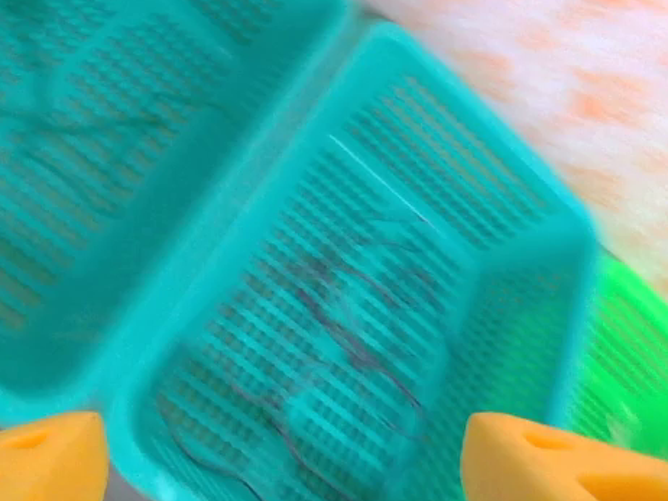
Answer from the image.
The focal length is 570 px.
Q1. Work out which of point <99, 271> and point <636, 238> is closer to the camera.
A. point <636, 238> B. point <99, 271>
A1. B

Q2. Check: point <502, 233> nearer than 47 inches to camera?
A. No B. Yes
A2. B

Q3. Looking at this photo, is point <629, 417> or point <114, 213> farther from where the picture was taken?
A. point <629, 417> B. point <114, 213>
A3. A

